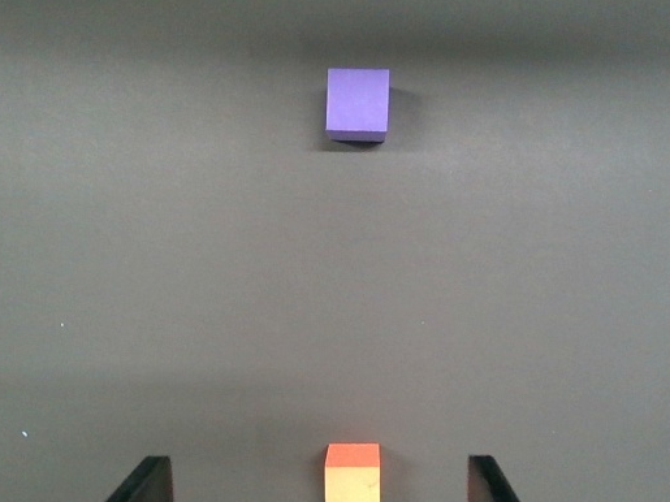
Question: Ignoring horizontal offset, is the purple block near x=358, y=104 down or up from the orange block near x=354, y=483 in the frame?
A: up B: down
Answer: A: up

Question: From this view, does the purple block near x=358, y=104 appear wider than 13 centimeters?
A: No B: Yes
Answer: A: No

